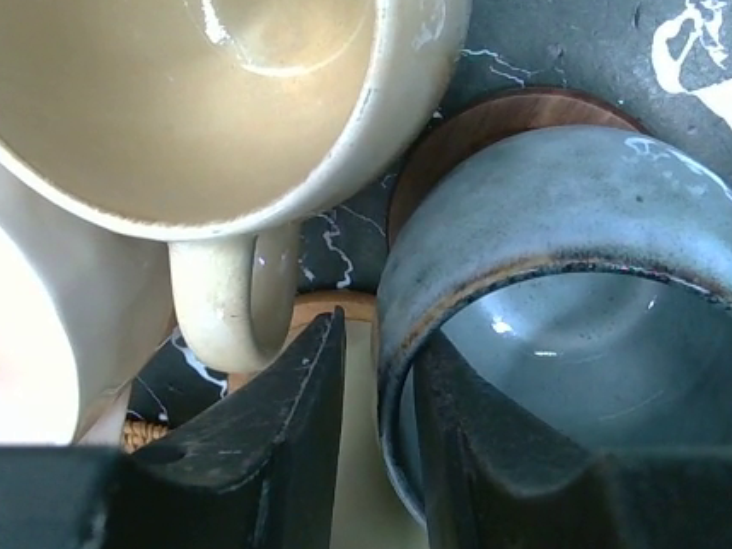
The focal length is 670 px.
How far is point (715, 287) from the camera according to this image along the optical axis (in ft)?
0.346

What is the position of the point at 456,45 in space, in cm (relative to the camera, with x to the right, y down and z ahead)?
(1.8, -4.6, 13.3)

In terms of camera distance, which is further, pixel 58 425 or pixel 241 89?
pixel 241 89

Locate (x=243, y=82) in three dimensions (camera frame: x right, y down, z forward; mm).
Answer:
(-34, -53, 184)

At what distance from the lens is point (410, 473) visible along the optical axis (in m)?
0.141

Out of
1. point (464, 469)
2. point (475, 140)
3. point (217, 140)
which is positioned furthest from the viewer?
point (475, 140)

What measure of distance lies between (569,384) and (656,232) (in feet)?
0.298

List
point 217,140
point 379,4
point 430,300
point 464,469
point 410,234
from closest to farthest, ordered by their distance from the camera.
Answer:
point 464,469 → point 379,4 → point 430,300 → point 410,234 → point 217,140

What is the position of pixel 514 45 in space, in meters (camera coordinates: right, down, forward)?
(0.042, -0.065, 0.185)

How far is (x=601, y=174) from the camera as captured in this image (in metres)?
0.125

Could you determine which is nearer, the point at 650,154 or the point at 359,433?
the point at 650,154

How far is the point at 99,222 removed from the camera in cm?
12.4

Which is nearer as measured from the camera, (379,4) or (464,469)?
(464,469)

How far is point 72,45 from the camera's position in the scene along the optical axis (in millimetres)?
145

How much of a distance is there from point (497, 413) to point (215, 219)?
0.063m

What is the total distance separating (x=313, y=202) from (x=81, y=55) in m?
0.071

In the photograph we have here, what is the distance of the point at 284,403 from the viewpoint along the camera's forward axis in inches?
3.66

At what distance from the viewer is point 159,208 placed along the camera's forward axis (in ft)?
0.423

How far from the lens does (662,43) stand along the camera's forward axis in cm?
17.7

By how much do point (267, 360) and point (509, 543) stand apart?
4.40 inches

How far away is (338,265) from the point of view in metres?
0.226

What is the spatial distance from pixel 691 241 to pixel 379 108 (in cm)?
5.7
